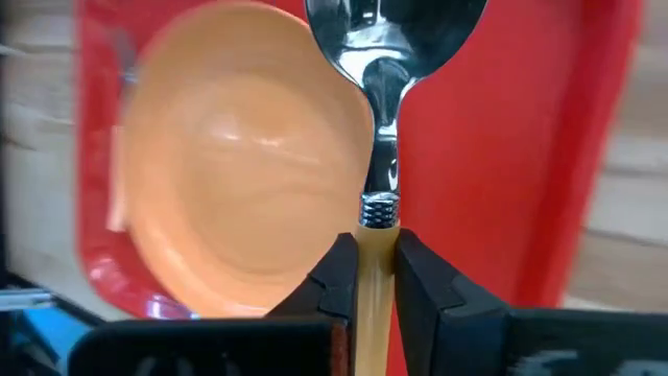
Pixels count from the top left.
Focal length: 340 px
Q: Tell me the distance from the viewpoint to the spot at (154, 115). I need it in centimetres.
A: About 29.5 centimetres.
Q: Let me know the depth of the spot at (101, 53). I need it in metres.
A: About 0.347 metres.
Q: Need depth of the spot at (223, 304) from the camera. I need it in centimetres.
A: About 28.1 centimetres.
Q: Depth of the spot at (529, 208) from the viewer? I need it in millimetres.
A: About 209 millimetres.
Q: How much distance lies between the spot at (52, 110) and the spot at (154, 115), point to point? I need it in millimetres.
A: About 219 millimetres.
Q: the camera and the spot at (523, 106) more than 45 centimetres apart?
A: Nope.
